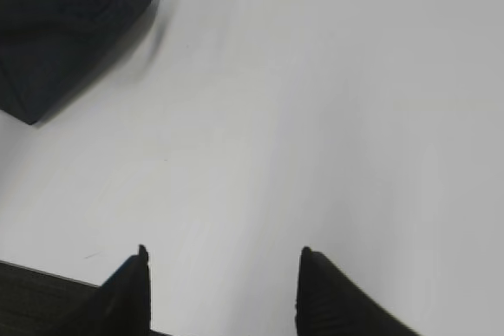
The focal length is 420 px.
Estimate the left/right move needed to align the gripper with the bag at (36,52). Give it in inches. Something like 6.4 in left.
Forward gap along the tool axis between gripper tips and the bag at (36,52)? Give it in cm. About 30.8 cm, forward only.
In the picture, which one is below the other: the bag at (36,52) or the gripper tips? In the picture, the gripper tips are below the bag at (36,52).
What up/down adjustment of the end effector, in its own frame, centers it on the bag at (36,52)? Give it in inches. It's 1.1 in up in the gripper's frame.
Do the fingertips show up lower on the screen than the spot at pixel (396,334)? No.
